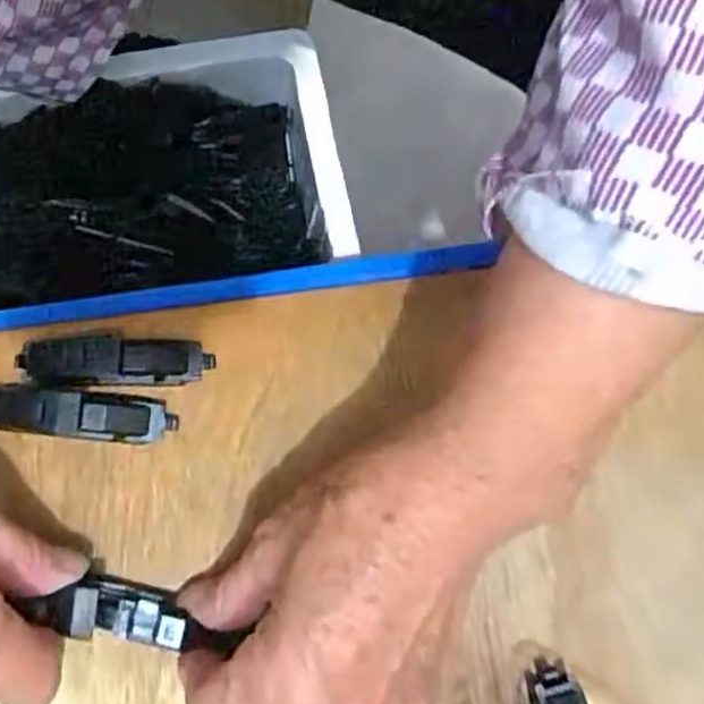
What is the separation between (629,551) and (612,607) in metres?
0.023

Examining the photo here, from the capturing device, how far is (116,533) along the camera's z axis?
29.8 cm

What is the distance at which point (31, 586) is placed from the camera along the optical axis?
25.4 centimetres

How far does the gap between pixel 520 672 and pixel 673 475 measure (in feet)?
0.332

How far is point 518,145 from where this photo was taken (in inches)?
10.33

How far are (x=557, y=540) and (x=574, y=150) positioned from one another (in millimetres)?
171

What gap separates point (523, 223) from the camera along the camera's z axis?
0.232 metres

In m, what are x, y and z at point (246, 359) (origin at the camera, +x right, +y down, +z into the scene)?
(-0.048, 0.002, 0.319)

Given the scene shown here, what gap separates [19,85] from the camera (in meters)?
0.373

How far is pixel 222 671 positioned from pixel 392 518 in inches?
2.96

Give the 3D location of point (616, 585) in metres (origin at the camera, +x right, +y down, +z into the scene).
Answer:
(0.098, 0.088, 0.325)

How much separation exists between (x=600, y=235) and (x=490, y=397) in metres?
0.055

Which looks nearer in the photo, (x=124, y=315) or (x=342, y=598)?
(x=342, y=598)

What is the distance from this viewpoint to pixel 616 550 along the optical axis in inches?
12.93

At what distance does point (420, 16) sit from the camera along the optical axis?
1.309 ft

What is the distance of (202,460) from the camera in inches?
12.16

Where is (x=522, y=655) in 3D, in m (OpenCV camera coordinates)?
(0.060, 0.114, 0.315)

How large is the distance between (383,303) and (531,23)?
0.516 ft

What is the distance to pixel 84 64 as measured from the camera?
0.374m
